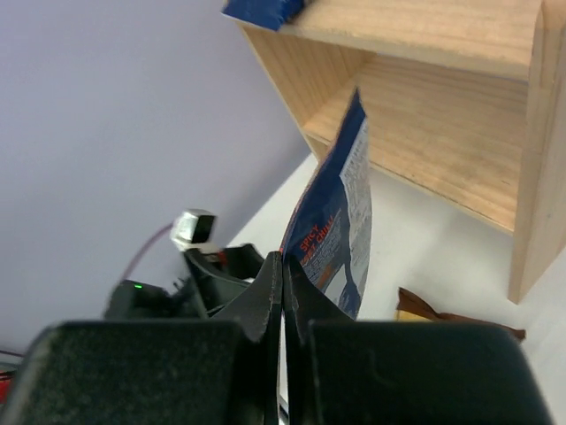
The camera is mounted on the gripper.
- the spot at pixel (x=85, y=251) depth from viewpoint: 0.683 m
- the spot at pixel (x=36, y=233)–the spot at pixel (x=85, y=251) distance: 0.092 m
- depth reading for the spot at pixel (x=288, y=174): 0.924 m
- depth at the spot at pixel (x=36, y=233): 0.614 m
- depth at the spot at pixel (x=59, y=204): 0.616 m
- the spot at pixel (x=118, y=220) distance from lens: 0.698 m
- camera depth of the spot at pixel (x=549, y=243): 0.439 m
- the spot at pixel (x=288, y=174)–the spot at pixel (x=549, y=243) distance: 0.605 m
